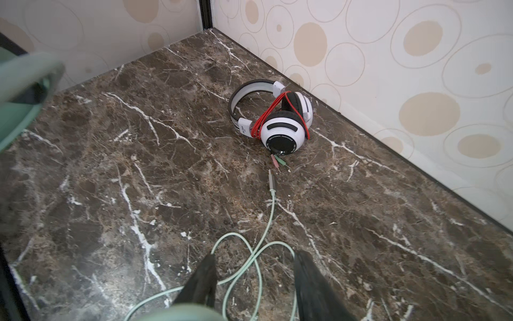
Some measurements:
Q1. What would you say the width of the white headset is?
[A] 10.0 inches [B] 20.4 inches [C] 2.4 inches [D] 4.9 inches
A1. D

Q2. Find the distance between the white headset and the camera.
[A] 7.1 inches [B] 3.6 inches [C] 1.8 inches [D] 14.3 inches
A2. D

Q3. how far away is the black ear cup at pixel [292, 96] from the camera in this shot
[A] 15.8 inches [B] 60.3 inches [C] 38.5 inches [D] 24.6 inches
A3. A

